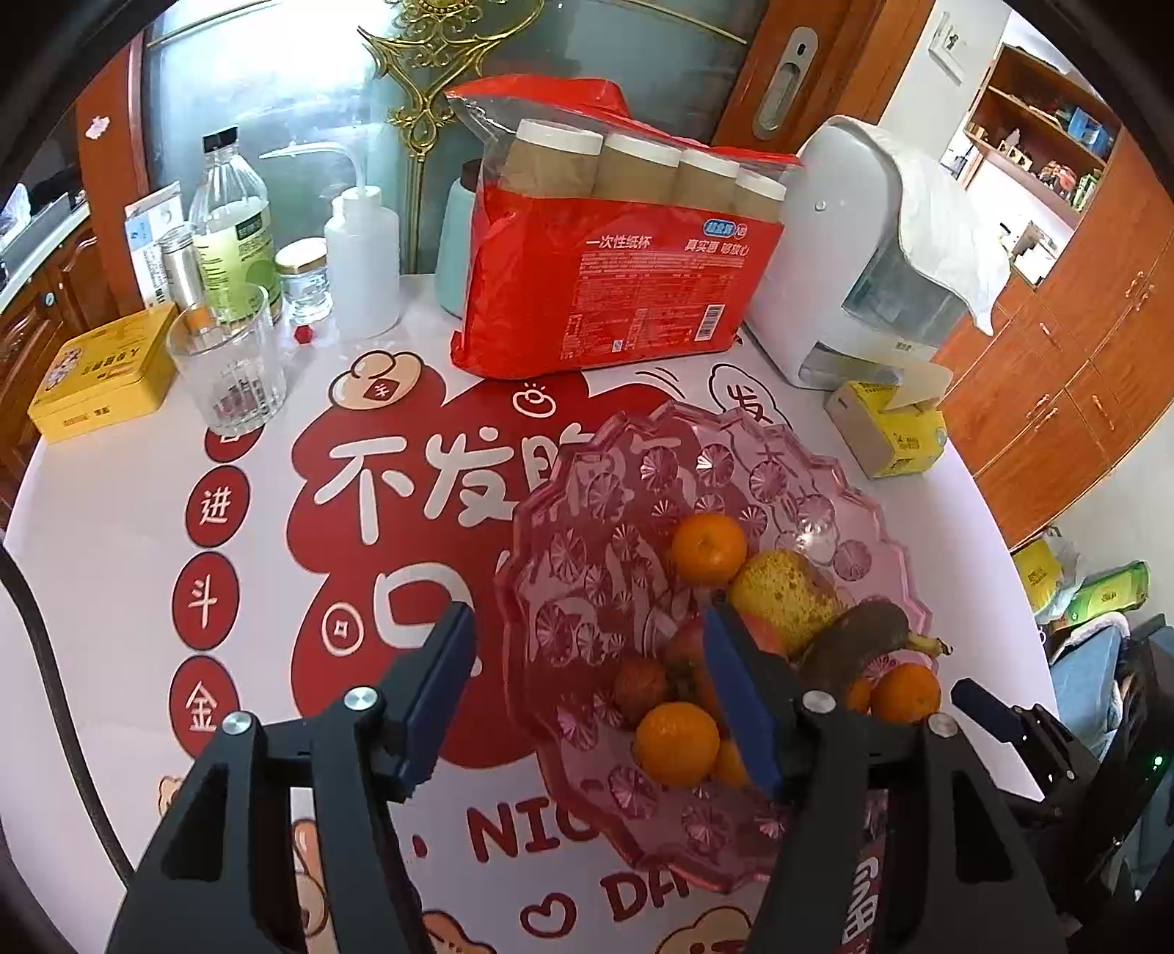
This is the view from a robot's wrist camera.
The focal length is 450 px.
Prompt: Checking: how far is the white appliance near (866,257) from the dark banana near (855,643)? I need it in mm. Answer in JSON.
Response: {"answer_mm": 317}

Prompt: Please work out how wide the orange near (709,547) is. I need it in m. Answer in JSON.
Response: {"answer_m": 0.047}

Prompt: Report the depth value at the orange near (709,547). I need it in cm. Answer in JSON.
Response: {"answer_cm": 25.2}

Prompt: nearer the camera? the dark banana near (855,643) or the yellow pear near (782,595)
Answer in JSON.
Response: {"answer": "dark banana"}

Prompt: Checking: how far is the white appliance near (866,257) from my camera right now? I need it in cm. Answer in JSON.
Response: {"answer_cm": 29.4}

